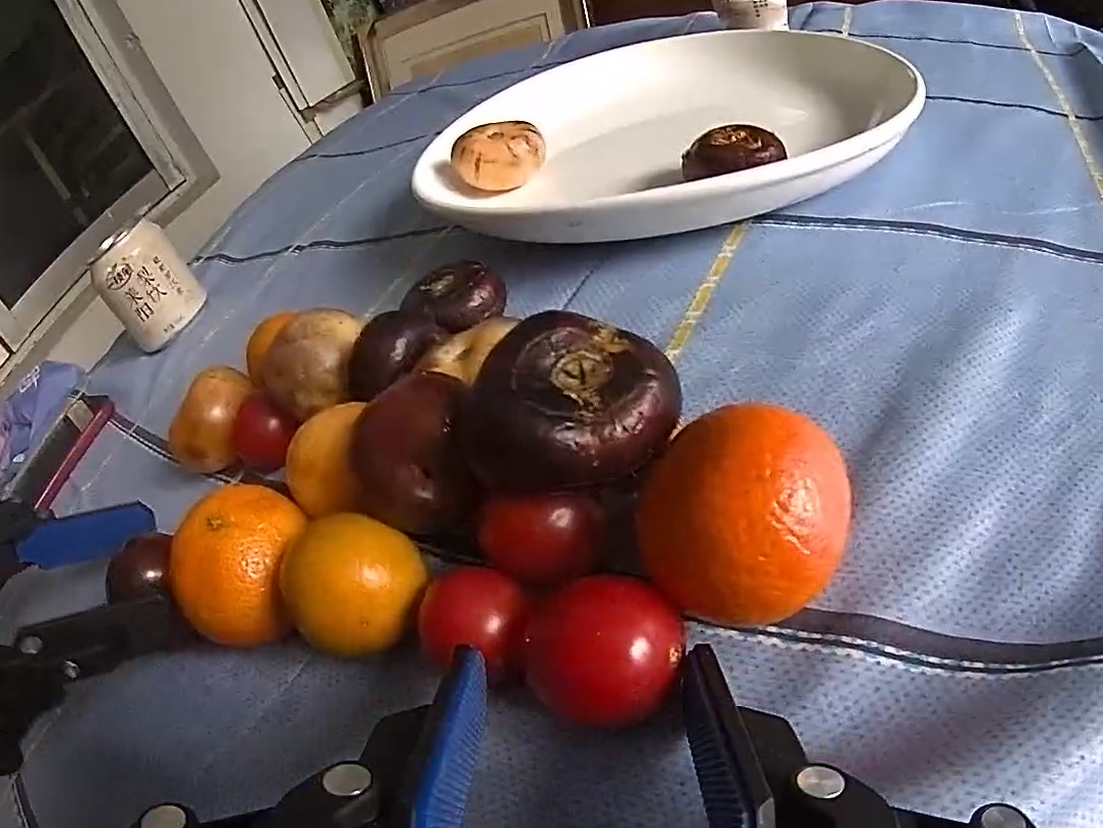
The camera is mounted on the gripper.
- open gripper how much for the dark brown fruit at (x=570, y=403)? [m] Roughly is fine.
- My estimate is 0.04 meters.
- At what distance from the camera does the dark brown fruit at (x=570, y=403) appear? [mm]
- It's 124 millimeters away.
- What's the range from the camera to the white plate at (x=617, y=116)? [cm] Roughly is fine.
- I'd say 32 centimeters.
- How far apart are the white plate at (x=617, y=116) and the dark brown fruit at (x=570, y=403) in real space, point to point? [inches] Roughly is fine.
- Roughly 11 inches in a straight line.
